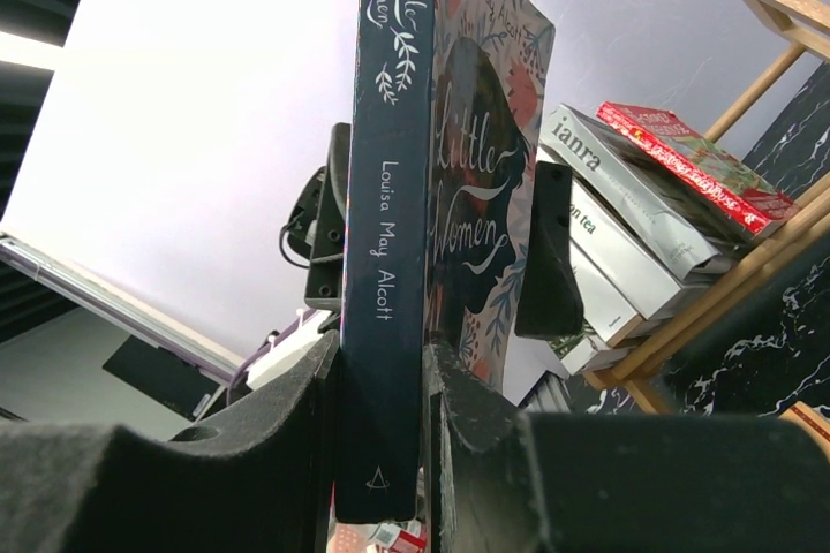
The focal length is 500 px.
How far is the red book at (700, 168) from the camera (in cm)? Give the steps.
Actual size ~ 19.4 cm
Opposite edges: (613, 102), (778, 226)
Size in the image = sqrt((778 - 613)**2 + (226 - 102)**2) = 206 px
Distance from the camera = focal length * actual size / size in the image = 500 * 19.4 / 206 = 47.1 cm
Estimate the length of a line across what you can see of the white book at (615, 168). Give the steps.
Actual size ~ 22.3 cm
Opposite edges: (556, 109), (721, 272)
Size in the image = sqrt((721 - 556)**2 + (272 - 109)**2) = 232 px
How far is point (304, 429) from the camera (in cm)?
8.5
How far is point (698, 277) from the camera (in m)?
0.432
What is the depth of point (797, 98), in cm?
65.9
